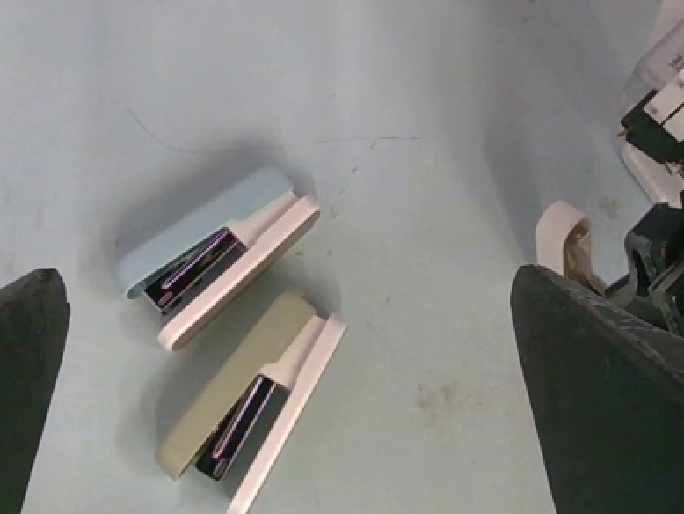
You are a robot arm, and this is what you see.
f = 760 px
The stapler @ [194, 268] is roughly 46mm across.
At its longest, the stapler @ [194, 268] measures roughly 90mm.
